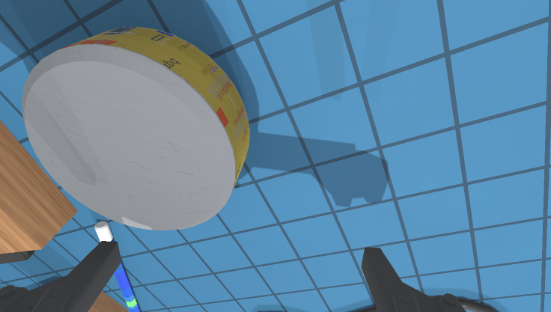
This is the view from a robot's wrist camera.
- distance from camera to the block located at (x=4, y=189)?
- Approximately 0.160 m
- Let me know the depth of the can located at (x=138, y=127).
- Approximately 0.111 m
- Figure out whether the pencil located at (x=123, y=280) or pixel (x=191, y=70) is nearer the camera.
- Pixel (x=191, y=70)
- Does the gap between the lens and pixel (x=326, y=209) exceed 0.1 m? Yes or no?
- Yes
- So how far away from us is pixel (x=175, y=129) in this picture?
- Approximately 0.109 m
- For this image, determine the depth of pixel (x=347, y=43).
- Approximately 0.118 m
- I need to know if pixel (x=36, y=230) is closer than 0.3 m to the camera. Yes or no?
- Yes
